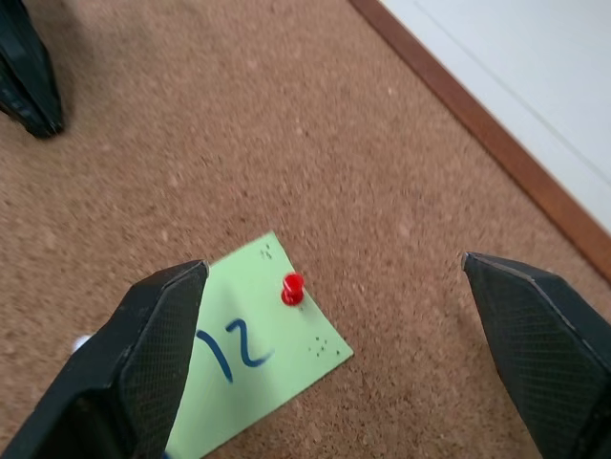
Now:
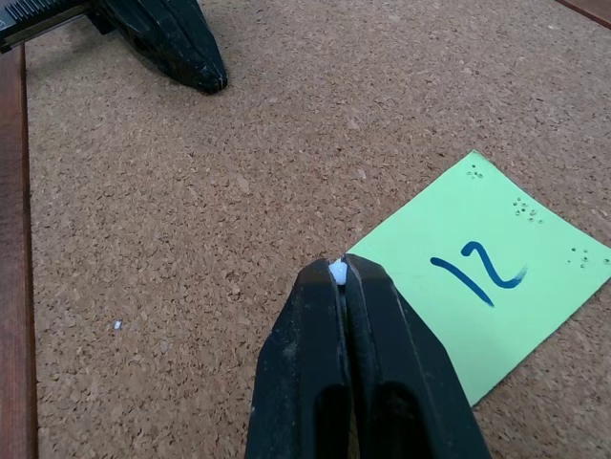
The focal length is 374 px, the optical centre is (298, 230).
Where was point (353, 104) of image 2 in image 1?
[180, 159]
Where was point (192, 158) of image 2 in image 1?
[7, 206]
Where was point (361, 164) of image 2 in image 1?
[166, 225]
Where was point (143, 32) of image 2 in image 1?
out of view
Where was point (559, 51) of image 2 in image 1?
[388, 117]
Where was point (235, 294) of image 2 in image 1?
[8, 353]
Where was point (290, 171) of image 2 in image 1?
[98, 228]
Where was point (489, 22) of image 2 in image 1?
[338, 79]
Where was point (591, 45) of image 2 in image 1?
[417, 114]
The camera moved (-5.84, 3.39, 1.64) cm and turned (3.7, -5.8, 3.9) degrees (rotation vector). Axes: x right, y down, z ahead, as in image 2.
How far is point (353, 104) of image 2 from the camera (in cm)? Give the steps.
In image 1: (180, 159)
Lens distortion: small
With the camera's turn undone = (180, 159) rotated by (-3.7, 5.8, -3.9) degrees = (218, 192)
Disparity in x = 218 − 353 = -135 px
Pixels from centre = 218 − 298 = -80 px
Depth = (focal length × move right − pixels from centre × move ahead) / disparity = (374 × (-5.84) − (-80) × 1.64) / (-135) = (-2184.16 − (-131.2)) / (-135) = -2052.96 / (-135) = 15.2 cm
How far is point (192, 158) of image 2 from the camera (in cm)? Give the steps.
In image 1: (7, 206)
Lens distortion: small
With the camera's turn undone = (7, 206) rotated by (-3.7, 5.8, -3.9) degrees = (64, 248)
Disparity in x = 64 − 192 = -128 px
Pixels from centre = 64 − 298 = -234 px
Depth = (focal length × move right − pixels from centre × move ahead) / disparity = (374 × (-5.84) − (-234) × 1.64) / (-128) = (-2184.16 − (-383.76)) / (-128) = -1800.4 / (-128) = 14.1 cm
